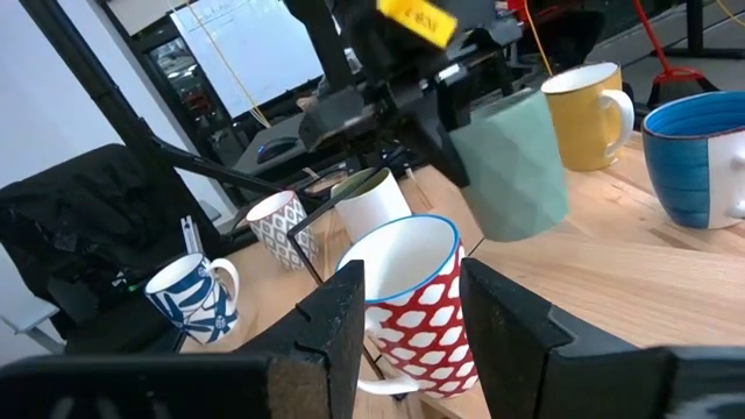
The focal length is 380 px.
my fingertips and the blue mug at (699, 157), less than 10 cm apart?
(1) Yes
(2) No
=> 2
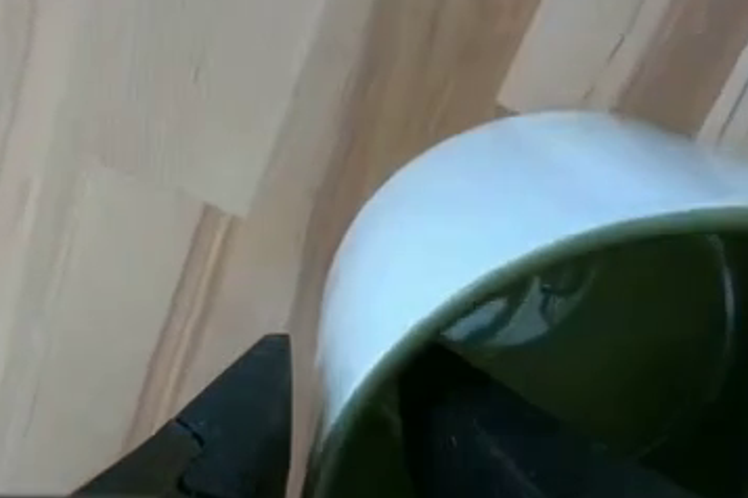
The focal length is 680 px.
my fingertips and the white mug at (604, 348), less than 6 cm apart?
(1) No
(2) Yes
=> 1
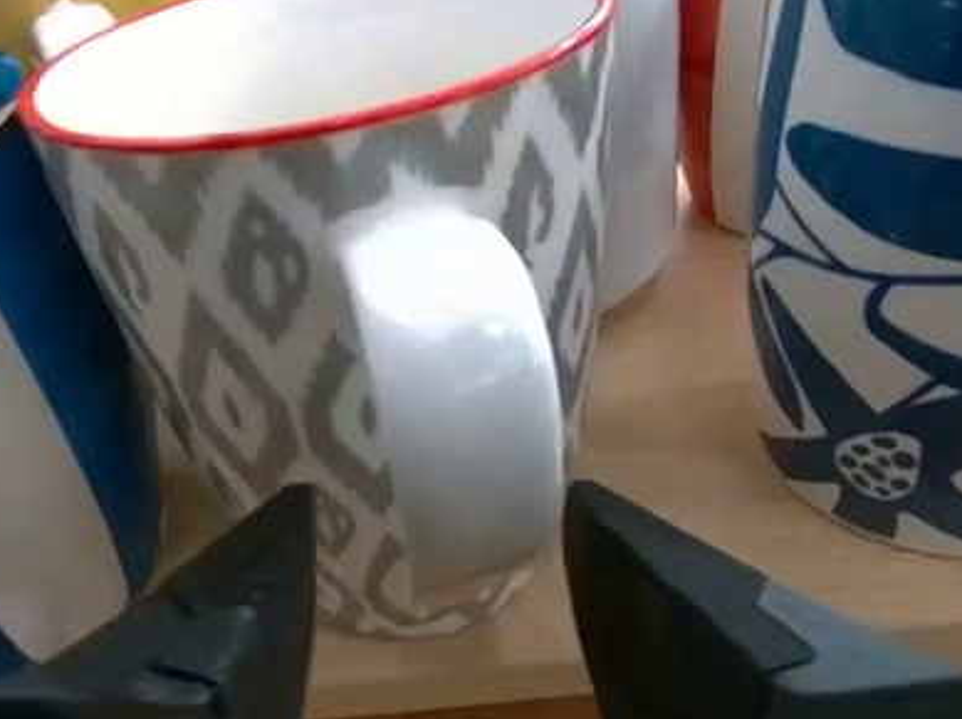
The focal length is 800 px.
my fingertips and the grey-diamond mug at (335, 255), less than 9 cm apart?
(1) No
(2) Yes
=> 2
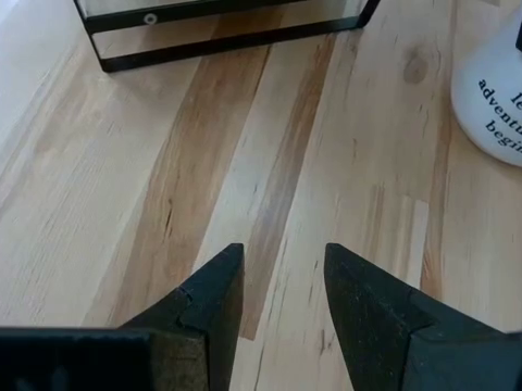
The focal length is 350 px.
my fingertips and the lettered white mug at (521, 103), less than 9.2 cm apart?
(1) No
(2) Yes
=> 1
